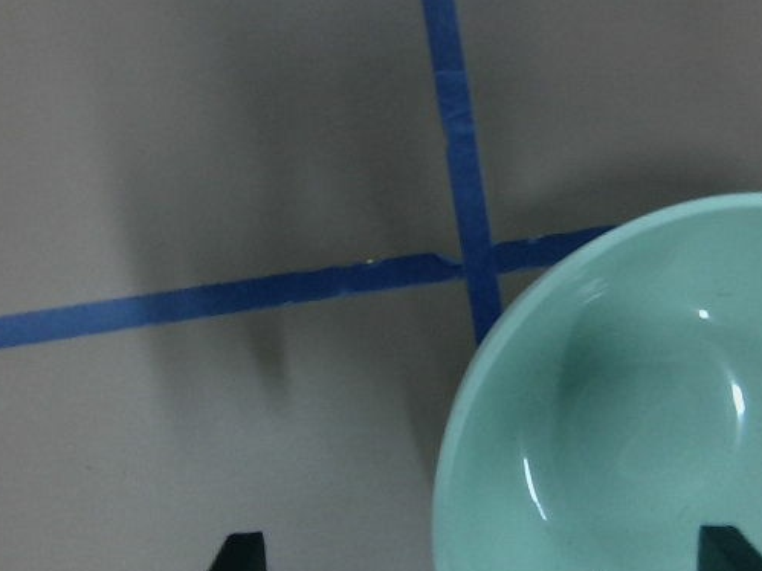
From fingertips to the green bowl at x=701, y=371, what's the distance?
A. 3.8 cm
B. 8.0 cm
B. 8.0 cm
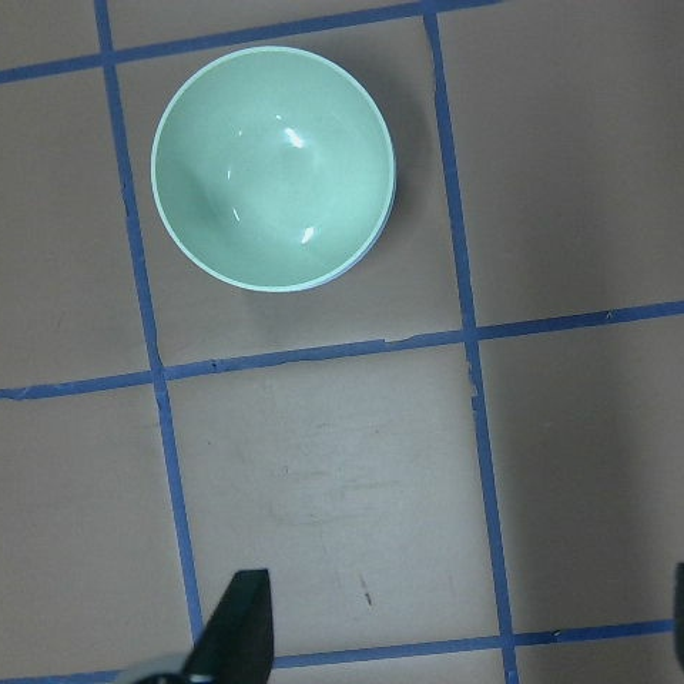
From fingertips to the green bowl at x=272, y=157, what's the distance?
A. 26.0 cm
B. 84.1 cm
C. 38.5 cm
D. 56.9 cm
C. 38.5 cm
